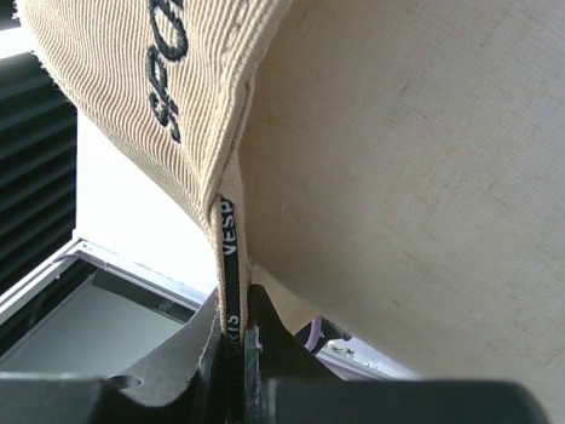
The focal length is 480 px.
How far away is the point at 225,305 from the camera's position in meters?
0.106

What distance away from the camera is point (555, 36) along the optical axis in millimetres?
80

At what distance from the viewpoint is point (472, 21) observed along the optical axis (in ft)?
0.260

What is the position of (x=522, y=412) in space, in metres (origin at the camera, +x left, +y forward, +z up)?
(-0.017, 0.034, -0.015)

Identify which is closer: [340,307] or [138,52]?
[138,52]

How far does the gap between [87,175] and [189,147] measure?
37.76 inches

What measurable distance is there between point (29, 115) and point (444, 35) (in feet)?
8.566

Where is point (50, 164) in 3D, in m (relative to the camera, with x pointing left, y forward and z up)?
(1.334, 2.669, 0.274)

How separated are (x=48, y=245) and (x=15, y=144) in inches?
32.39

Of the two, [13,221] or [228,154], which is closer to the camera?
[228,154]

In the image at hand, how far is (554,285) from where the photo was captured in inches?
3.97

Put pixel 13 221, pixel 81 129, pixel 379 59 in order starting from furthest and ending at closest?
pixel 13 221 → pixel 81 129 → pixel 379 59

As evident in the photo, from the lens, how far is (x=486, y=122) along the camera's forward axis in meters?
0.086

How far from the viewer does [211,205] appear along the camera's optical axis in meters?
0.094

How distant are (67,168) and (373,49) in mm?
3024

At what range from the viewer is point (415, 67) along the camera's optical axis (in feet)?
0.272

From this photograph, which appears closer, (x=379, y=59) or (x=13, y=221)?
(x=379, y=59)

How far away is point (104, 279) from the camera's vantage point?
1141mm

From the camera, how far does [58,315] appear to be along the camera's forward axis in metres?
3.124

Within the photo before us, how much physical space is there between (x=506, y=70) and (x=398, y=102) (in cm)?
1.8

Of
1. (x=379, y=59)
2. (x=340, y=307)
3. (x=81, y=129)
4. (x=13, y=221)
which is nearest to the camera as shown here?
(x=379, y=59)

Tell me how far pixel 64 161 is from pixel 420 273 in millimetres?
2998

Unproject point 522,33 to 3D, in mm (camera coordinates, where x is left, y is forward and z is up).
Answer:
(-39, 80, 29)
